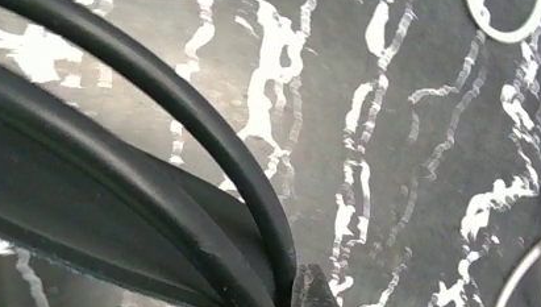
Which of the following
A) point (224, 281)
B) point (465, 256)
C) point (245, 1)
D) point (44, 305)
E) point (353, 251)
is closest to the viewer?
point (224, 281)

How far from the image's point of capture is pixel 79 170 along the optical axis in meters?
0.088

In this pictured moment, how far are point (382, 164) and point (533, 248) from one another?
0.131 m

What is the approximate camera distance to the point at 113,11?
0.843 ft

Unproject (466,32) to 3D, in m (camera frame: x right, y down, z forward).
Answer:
(0.112, -0.069, 0.325)

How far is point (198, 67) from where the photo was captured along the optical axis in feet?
0.889

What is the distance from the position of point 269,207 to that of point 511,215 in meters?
0.276

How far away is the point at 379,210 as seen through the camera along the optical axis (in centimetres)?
31.1

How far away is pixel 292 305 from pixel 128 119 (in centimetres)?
17.0

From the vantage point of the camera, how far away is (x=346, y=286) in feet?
1.003

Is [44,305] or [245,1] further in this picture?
[245,1]

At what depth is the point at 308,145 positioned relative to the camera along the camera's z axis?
0.962ft

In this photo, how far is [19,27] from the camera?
0.244 meters

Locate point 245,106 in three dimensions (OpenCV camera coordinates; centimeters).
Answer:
(-1.1, -2.2, 28.0)

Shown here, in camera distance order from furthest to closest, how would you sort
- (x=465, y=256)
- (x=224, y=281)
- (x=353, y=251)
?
(x=465, y=256) → (x=353, y=251) → (x=224, y=281)

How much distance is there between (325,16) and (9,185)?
22.5 centimetres

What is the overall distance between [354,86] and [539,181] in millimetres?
147

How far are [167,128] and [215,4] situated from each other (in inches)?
2.40

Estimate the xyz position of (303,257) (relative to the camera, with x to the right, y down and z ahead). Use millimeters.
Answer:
(18, 55, 295)

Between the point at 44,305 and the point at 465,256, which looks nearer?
the point at 44,305

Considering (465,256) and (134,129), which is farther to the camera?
(465,256)

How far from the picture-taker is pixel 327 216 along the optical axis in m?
0.299

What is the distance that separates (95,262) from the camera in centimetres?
9.3
